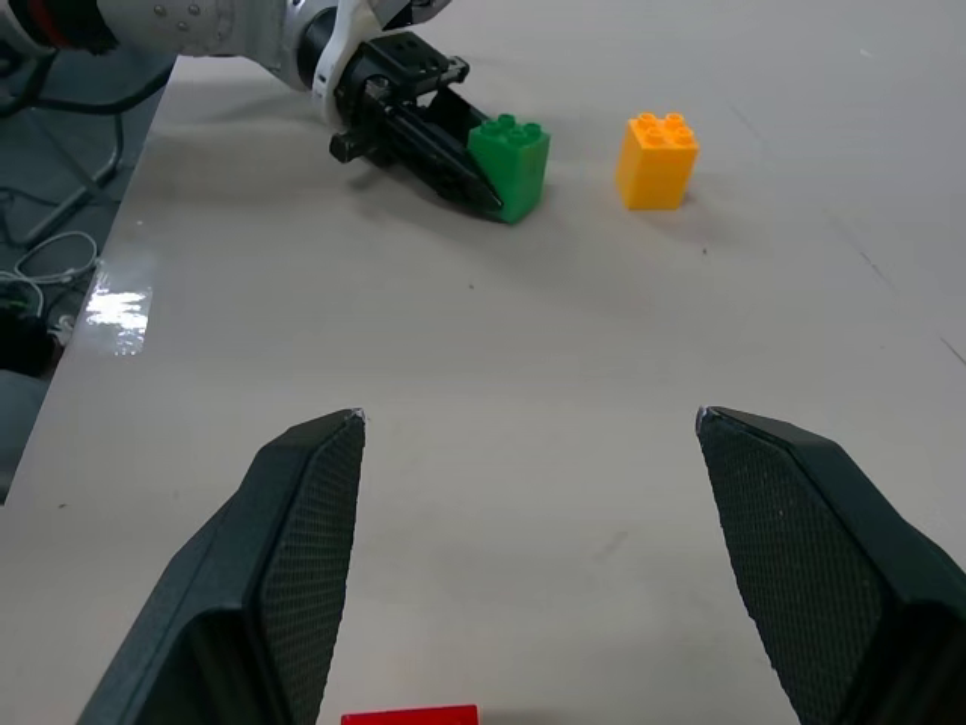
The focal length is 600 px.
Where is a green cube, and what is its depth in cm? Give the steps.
Pixel: (510, 151)
Endpoints: (498, 118), (536, 204)
Span in the image = √((536 − 498)² + (204 − 118)²) = 94 px
Real span ≈ 4.7 cm
Depth = focal length × real span / span in the image = 600 × 4.7 / 94 = 30.0 cm
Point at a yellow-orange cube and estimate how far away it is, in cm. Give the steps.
Pixel: (658, 154)
Endpoints: (644, 209), (669, 114)
Span in the image = √((669 − 644)² + (209 − 114)²) = 98 px
Real span ≈ 5.1 cm
Depth = focal length × real span / span in the image = 600 × 5.1 / 98 = 31.2 cm
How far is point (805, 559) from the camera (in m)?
0.071
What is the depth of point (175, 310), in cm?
26.3
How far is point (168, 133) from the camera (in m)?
0.355
